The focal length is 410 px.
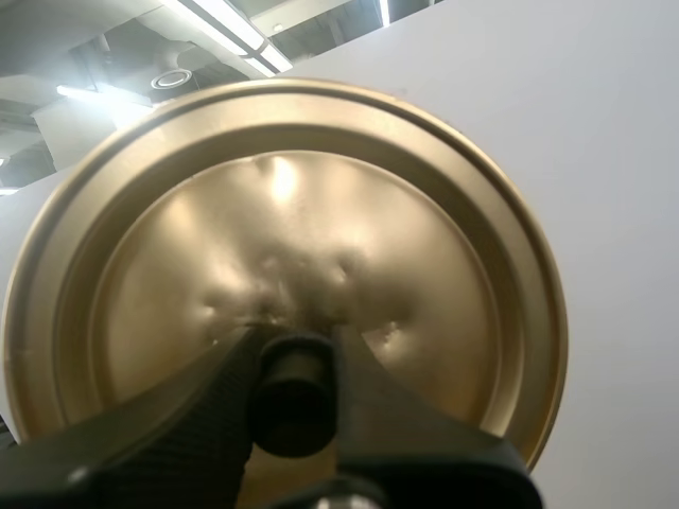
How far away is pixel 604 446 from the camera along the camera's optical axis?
0.978 ft

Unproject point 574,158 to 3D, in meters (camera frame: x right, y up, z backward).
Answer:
(0.164, 0.068, -0.294)

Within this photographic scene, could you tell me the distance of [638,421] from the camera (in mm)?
292

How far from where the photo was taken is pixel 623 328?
295 millimetres

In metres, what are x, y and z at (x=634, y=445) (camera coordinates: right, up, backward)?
(0.207, -0.139, -0.293)

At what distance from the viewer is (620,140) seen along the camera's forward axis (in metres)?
0.29

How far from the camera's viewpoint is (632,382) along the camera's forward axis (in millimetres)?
293

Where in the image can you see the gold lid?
(319, 234)

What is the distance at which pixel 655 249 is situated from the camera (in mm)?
289

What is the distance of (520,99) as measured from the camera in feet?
0.93

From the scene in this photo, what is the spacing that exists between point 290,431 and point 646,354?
0.29 m

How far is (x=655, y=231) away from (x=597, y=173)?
2.24 inches

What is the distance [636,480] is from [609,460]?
0.069ft

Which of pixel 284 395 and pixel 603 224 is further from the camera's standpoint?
pixel 603 224

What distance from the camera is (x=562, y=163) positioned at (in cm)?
29.5

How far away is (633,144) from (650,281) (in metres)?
0.10
